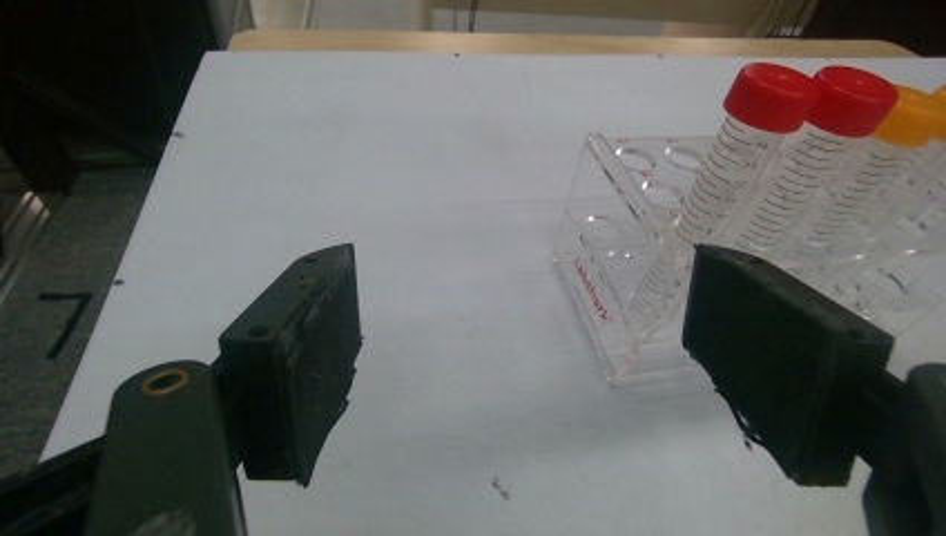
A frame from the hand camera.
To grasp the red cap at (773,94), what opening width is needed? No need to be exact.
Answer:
0.02 m
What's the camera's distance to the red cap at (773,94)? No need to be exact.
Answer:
0.13 m
